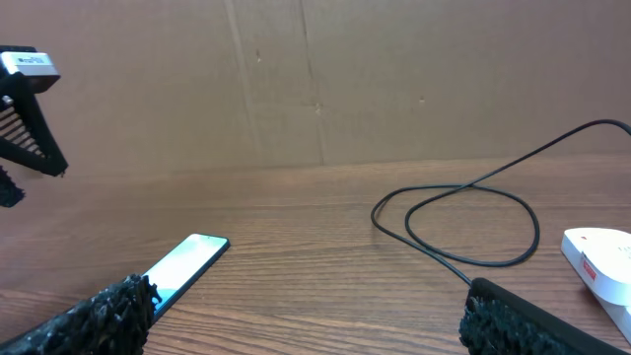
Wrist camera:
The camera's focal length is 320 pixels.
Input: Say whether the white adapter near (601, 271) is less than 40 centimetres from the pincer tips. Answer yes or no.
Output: yes
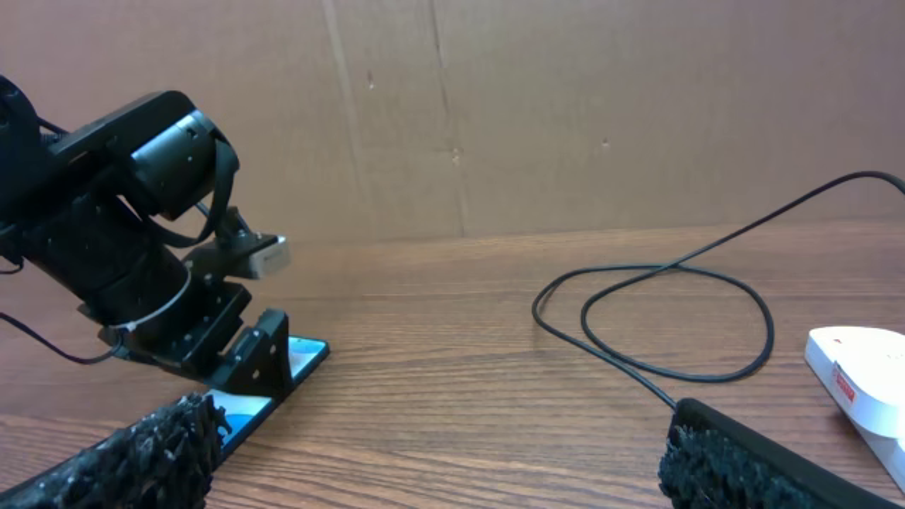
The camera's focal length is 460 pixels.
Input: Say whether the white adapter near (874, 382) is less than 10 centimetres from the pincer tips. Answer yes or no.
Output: no
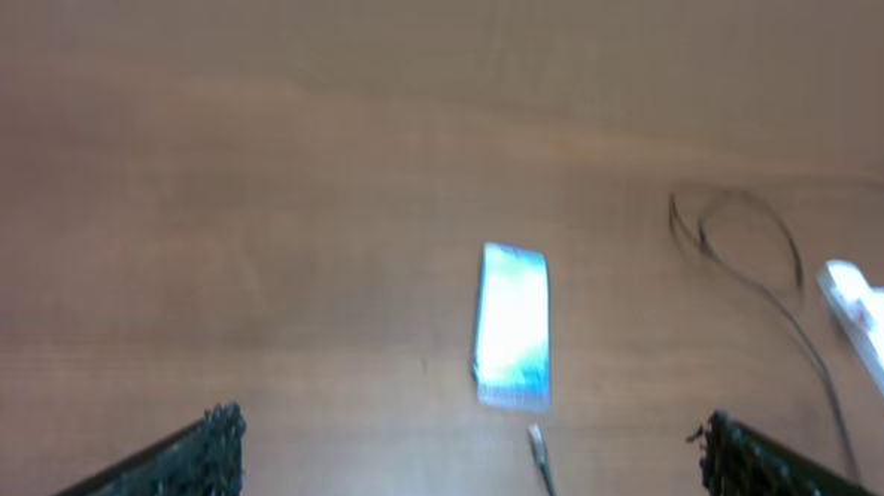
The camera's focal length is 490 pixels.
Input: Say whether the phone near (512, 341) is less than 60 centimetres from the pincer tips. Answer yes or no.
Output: yes
